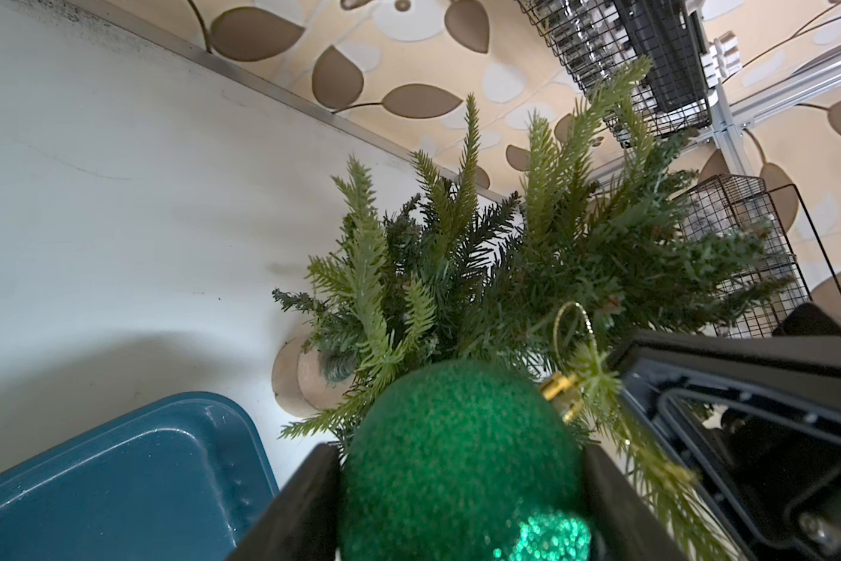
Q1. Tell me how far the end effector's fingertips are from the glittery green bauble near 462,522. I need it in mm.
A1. about 26 mm

